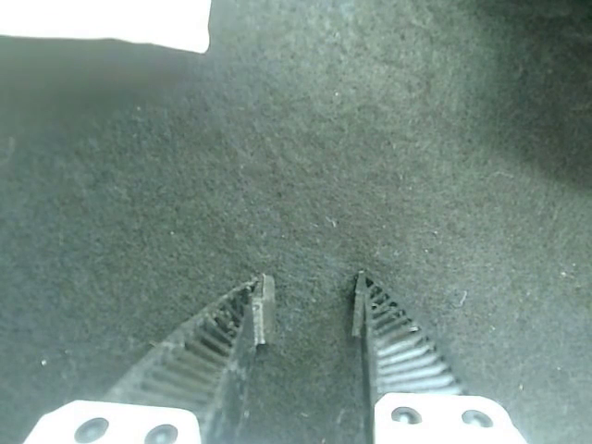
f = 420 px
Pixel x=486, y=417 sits 83mm from the camera.
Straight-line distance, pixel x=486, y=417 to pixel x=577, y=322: 77mm.
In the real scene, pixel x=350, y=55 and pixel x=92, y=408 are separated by 118mm, point to point.
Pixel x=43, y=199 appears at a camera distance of 131mm.
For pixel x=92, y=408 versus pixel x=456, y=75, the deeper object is pixel x=456, y=75.
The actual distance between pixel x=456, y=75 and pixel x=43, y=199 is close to 136mm.
